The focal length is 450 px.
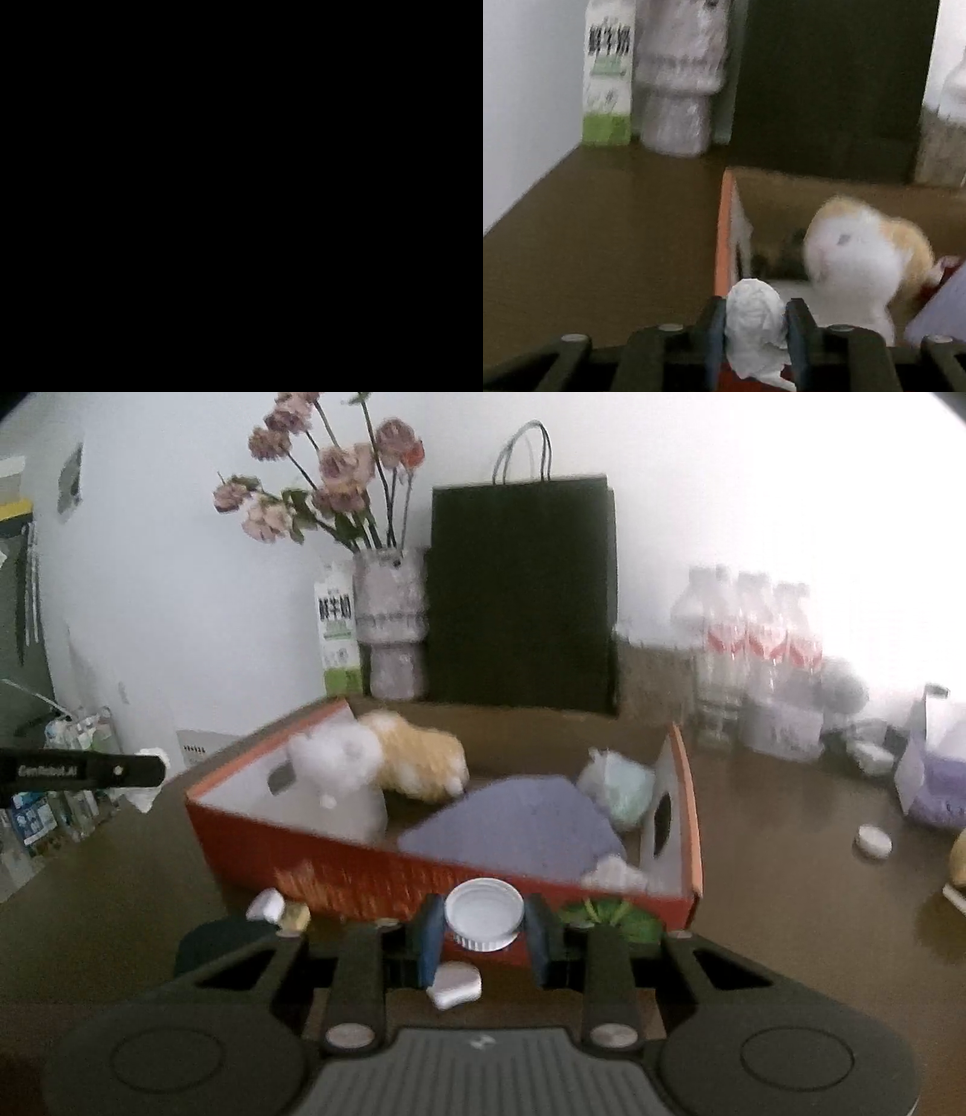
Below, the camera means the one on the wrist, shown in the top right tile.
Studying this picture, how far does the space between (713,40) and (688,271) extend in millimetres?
328

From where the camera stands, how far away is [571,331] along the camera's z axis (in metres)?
0.301

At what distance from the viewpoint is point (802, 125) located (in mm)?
597

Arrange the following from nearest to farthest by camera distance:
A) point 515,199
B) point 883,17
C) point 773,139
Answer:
point 883,17 → point 773,139 → point 515,199

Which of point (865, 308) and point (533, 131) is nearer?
point (865, 308)

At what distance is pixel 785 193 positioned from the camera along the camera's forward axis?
414 mm

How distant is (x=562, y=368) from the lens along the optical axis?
81 millimetres

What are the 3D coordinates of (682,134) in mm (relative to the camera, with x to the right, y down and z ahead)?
(-60, -87, 627)

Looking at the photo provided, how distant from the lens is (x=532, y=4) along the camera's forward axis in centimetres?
66.7

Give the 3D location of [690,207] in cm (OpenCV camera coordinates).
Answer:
(-3.7, 1.3, 49.4)

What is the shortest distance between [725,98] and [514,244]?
39.0 cm

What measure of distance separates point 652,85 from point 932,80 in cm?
44.7

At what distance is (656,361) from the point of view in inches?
3.34

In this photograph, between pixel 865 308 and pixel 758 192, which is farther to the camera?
pixel 758 192

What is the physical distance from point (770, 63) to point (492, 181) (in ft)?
1.944

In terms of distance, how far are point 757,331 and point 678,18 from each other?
0.500m

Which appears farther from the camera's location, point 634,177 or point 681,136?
point 681,136

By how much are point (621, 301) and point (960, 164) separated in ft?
1.718

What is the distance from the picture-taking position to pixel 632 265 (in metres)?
0.386

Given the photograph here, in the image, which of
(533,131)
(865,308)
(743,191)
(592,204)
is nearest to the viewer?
(865,308)

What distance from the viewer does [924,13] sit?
1.681 ft

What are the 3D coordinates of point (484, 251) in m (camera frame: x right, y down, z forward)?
(-0.227, 0.052, 0.376)

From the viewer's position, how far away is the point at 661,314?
1.085 feet
